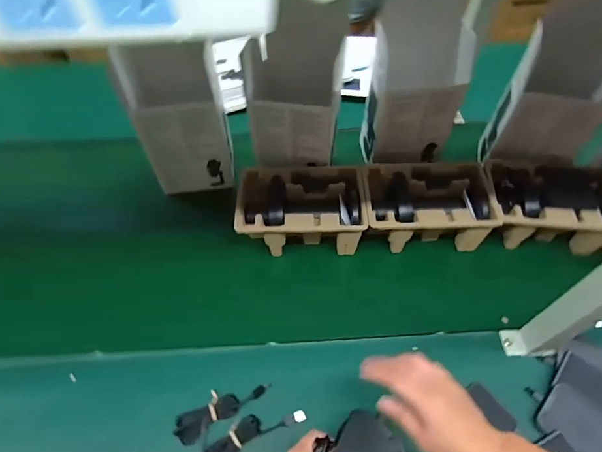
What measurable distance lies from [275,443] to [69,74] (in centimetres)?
100.3

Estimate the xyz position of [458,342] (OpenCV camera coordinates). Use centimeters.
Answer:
(26.4, 19.4, 65.8)

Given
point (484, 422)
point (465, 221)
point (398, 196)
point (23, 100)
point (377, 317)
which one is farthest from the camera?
point (23, 100)

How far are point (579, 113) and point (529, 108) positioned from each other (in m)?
0.09

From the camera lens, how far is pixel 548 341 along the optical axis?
0.59 m

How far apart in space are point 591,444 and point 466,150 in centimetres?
64.4

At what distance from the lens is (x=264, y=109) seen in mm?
665

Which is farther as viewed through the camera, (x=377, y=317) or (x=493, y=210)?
(x=377, y=317)

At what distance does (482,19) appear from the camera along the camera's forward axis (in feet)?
2.36

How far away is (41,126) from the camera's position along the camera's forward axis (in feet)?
3.39

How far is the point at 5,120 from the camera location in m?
1.00

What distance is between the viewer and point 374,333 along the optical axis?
829 mm

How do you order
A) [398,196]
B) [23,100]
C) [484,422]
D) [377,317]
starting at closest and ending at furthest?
[484,422], [398,196], [377,317], [23,100]

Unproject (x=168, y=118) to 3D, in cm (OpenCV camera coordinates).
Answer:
(-23.4, -19.1, 68.3)

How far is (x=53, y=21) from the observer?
0.17 metres

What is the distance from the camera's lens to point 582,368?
0.60m

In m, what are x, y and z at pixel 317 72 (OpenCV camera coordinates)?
(0.033, -0.297, 0.742)

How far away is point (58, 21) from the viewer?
0.546 feet

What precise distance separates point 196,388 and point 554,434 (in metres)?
0.54

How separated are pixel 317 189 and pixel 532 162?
407 mm

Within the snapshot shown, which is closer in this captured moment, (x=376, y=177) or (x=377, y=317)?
(x=376, y=177)

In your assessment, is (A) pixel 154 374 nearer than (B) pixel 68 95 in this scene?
Yes

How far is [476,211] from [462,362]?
0.26 m
